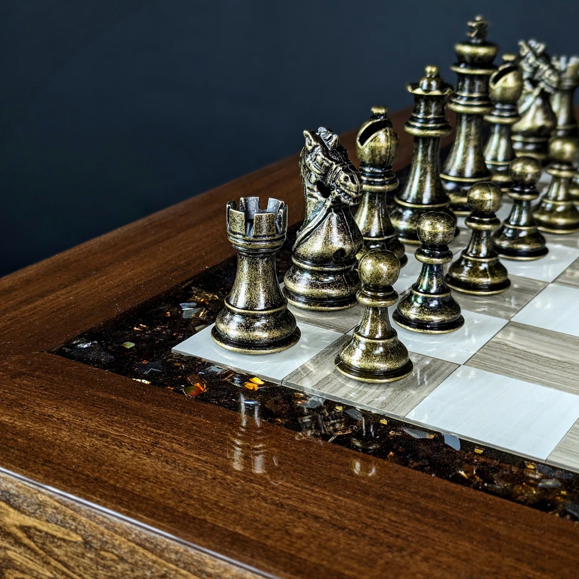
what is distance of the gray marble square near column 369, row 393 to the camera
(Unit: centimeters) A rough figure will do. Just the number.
46
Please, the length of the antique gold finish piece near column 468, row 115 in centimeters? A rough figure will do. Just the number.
10
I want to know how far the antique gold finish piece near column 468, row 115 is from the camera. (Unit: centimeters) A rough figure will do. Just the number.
65
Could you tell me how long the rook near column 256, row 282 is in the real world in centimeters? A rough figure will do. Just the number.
6
